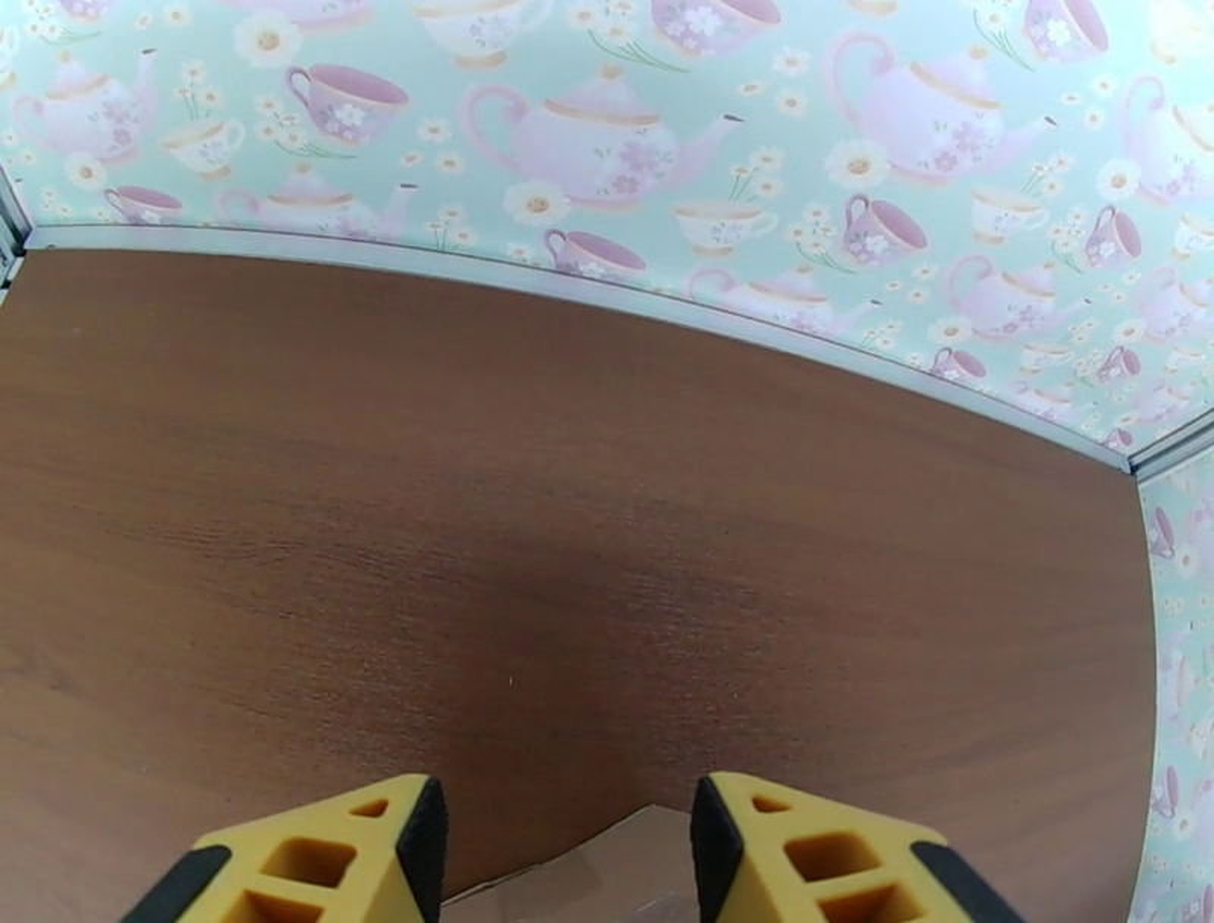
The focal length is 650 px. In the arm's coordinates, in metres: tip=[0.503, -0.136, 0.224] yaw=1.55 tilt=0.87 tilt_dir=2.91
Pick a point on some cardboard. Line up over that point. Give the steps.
Cardboard: at (625, 876)
Going straight down, the gripper lands at: (469, 738)
Error right in the image ≈ 0.079 m
Error up in the image ≈ -0.075 m
Image right, in the arm's axes = (cos(yaw), sin(yaw)) = (cos(1.55), sin(1.55)) = (0.021, 1.000)
Image up, in the arm's axes = (-sin(yaw), cos(yaw)) = (-1.000, 0.021)
Move = error right × image right + error up × image up = 0.079 × (0.021, 1.000) + (-0.075) × (-1.000, 0.021) = (0.077, 0.077) m
Goal = tip + move = (0.503, -0.136) + (0.077, 0.077) = (0.580, -0.059) m
Distance to move = √(0.077² + 0.077²) = 0.109 m
Lined up to begin with (within 0.02 m)? 0.109 ≥ 0.02, so no
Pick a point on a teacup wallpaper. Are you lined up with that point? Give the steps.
Teacup wallpaper: at (958, 190)
Going straight down, the gripper lands at: (469, 738)
Error right in the image ≈ 0.247 m
Error up in the image ≈ 0.276 m
Image right, in the arm's axes = (cos(yaw), sin(yaw)) = (cos(1.55), sin(1.55)) = (0.021, 1.000)
Image up, in the arm's axes = (-sin(yaw), cos(yaw)) = (-1.000, 0.021)
Move = error right × image right + error up × image up = 0.247 × (0.021, 1.000) + 0.276 × (-1.000, 0.021) = (-0.271, 0.253) m
Goal = tip + move = (0.503, -0.136) + (-0.271, 0.253) = (0.232, 0.117) m
Distance to move = √((-0.271)² + 0.253²) = 0.371 m
Lined up (within 0.02 m)? 0.371 ≥ 0.02, so no
